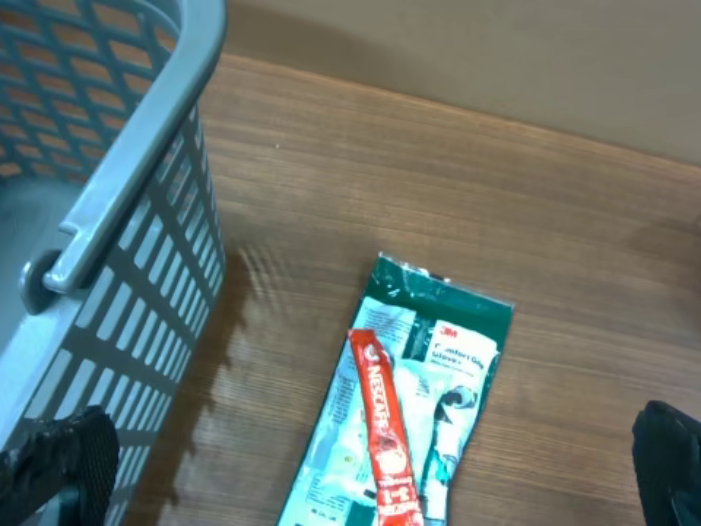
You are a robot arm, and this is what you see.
Which way should the grey lattice basket seen at (72, 260) slide to reach the farther side edge of the photo, left or right?
right
Suppose the grey lattice basket seen at (72, 260) and a cup placed at the exact middle of the image trade positions. Which way does the cup travel, left or right?
left
